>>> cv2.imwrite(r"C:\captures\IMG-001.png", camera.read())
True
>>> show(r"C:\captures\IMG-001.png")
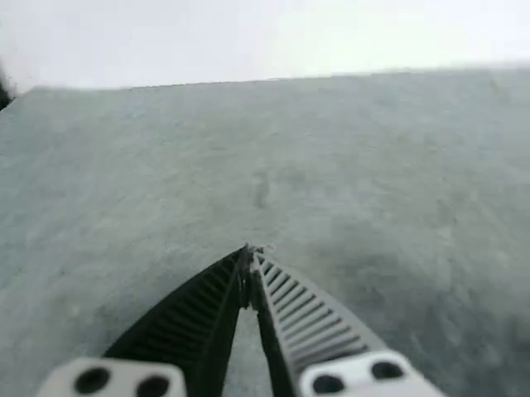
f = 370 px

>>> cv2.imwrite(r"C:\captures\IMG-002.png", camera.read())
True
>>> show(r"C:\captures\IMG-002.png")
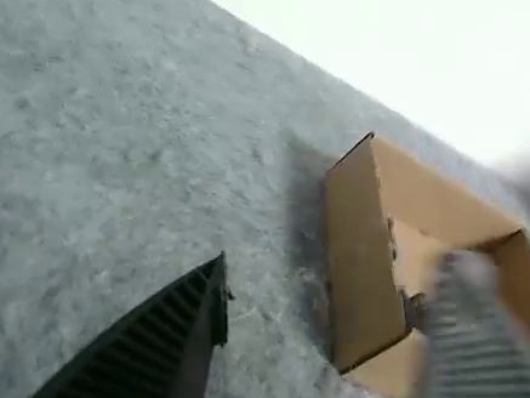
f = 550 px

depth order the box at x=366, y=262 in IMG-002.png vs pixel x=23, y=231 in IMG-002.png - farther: box at x=366, y=262 in IMG-002.png
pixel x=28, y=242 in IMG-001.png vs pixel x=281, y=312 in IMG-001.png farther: pixel x=28, y=242 in IMG-001.png
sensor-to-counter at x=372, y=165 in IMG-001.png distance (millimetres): 283
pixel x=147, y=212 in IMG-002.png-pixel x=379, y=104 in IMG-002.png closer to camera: pixel x=147, y=212 in IMG-002.png
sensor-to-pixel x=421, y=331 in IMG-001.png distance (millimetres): 187
